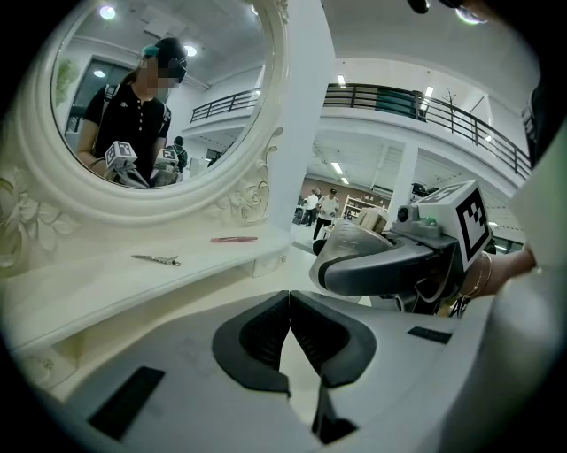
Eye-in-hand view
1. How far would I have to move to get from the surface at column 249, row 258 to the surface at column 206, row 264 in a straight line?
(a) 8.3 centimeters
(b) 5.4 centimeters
a
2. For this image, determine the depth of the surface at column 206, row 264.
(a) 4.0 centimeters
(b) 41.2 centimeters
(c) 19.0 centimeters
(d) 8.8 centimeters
c
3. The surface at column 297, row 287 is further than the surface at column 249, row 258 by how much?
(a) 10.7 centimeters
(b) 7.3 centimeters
b
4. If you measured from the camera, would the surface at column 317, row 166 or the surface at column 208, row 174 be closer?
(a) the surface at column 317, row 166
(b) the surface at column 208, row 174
b
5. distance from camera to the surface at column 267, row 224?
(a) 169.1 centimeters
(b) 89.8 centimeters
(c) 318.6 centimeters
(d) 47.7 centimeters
d
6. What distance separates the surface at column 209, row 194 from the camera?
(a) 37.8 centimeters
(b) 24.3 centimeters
b
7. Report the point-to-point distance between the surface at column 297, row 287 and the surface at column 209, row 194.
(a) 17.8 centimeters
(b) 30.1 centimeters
b
